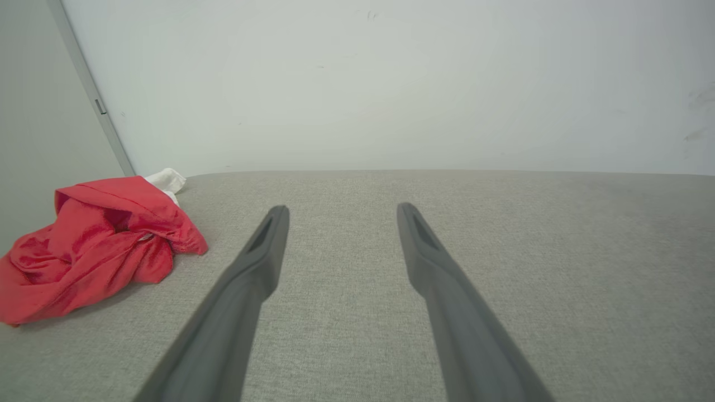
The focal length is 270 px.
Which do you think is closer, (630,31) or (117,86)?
(630,31)

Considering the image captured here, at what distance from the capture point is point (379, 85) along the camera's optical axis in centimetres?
59.1

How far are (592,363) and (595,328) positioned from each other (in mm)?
32

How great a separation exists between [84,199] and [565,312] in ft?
1.494

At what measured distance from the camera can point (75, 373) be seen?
0.624 feet

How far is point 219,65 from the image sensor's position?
58.9cm

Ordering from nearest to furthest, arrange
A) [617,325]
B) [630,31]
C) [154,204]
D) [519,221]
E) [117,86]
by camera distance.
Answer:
[617,325]
[154,204]
[519,221]
[630,31]
[117,86]

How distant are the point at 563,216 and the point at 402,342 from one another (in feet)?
0.883

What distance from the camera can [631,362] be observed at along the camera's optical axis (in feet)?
0.599

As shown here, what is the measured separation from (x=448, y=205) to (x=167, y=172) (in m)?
0.428

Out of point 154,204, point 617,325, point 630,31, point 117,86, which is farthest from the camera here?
point 117,86

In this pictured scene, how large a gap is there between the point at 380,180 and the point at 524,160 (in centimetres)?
42.1

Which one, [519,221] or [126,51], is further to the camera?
[126,51]

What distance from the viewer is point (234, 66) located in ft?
1.933

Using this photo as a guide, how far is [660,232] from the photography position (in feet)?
0.980

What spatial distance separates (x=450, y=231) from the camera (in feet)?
1.021

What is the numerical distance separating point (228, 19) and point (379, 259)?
57.8 centimetres

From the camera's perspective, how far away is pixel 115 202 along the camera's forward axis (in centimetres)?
26.5

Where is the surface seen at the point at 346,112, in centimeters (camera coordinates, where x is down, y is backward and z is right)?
(-18.2, -62.2, -2.4)

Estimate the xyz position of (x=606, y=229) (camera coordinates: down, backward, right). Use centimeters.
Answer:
(4.3, -30.5, 28.8)

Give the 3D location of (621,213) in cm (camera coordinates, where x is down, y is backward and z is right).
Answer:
(2.6, -33.5, 33.7)

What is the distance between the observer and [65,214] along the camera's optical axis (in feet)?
0.844

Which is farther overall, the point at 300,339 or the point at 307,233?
the point at 307,233
